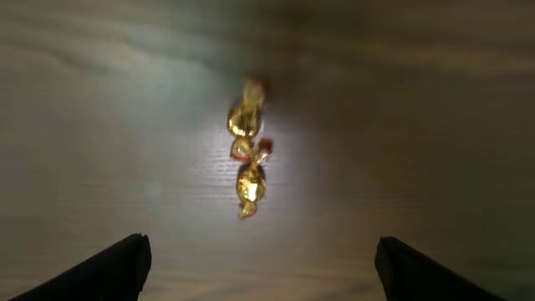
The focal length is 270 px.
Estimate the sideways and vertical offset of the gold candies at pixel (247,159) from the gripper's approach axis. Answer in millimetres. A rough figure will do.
left by 15 millimetres and down by 22 millimetres
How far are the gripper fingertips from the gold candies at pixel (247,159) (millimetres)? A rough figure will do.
99 millimetres
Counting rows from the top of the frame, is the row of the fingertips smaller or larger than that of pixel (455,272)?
smaller
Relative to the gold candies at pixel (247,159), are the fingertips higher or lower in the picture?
lower
